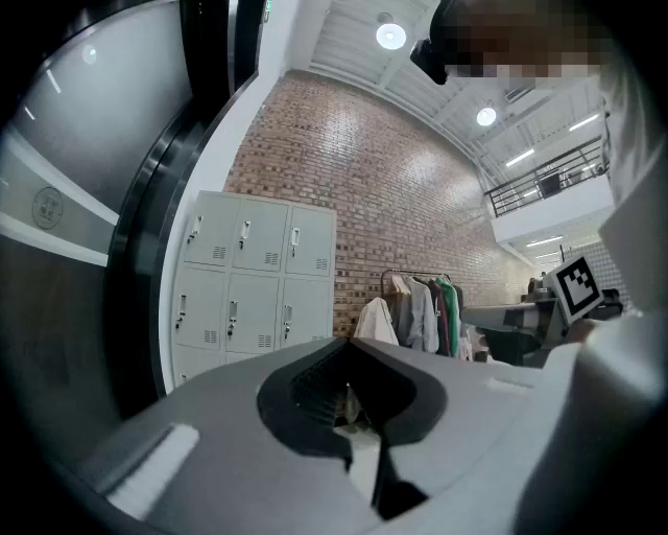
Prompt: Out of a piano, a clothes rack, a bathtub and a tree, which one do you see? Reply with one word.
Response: Rack

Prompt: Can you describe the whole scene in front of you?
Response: I'm looking through a wide, round lens at an indoor space with a tall brick wall, a bank of pale metal lockers and a rack of hanging clothes. Dark gripper jaws are in front of me above a grey surface, and a person with a blurred face is partly visible at the upper right. A raised level with a railing and bright ceiling lights are in the background.

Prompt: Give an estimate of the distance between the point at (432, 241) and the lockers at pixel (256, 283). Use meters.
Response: 1.96 m

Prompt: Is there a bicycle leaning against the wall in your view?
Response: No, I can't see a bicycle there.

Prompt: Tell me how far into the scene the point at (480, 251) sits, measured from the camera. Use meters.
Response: 2.20 m

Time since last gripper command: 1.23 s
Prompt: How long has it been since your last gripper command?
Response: It has been 1.23 s since my last gripper command.

